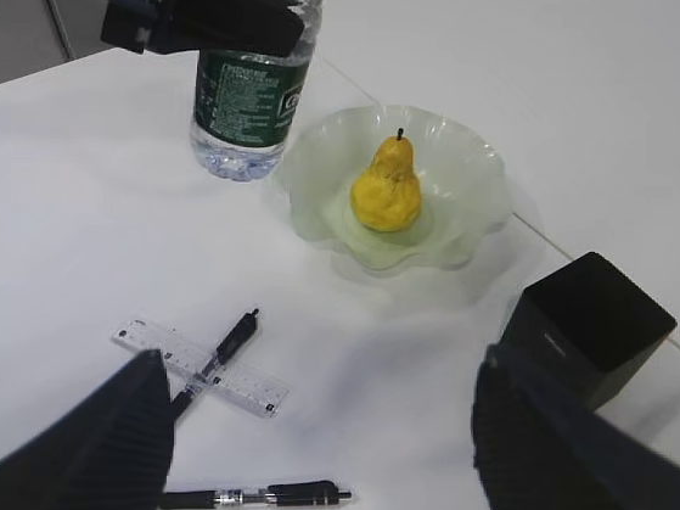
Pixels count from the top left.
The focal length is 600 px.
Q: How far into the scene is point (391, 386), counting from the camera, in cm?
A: About 48.1 cm from the camera.
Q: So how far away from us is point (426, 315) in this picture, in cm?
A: Close to 52.5 cm.
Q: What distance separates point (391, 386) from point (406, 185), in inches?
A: I get 7.2 in.
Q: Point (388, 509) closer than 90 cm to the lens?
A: Yes
